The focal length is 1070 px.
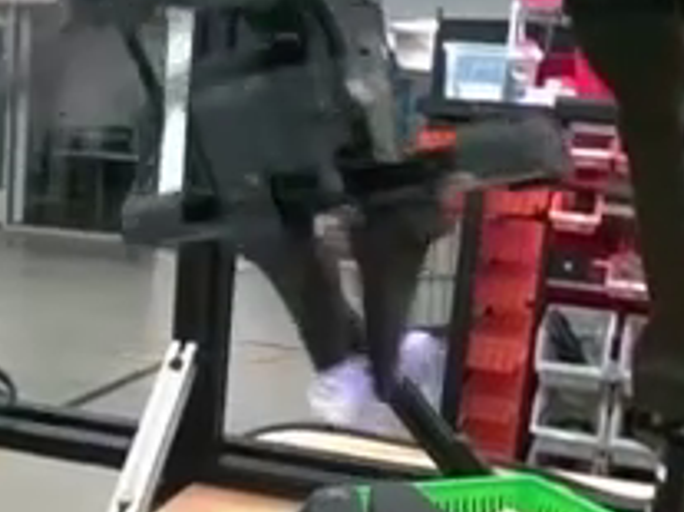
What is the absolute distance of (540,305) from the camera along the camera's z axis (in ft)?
7.900

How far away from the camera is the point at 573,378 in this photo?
2.320 metres

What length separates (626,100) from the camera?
635 mm

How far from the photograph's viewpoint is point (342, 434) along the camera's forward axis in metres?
0.928

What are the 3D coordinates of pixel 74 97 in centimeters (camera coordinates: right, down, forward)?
(-111.3, -65.3, 441.9)

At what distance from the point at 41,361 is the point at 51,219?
49.53 inches

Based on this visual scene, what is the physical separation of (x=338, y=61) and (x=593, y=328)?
1.986 meters

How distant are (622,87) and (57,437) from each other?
0.496 m

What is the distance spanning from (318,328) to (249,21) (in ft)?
0.408

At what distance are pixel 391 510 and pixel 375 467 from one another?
2.400 ft

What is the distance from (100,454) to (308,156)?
1.592ft

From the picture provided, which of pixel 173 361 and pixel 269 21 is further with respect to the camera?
pixel 173 361

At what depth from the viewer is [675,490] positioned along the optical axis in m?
0.734

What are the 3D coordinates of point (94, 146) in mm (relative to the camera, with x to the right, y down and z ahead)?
(-1032, -449, 4416)

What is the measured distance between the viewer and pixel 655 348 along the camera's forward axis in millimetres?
705

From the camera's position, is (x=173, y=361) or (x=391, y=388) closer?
(x=391, y=388)

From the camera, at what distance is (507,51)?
2747 millimetres

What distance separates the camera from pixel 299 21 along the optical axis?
16.50 inches

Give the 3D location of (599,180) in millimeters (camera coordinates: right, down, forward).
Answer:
(532, -155, 2319)

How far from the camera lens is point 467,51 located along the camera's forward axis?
2784mm
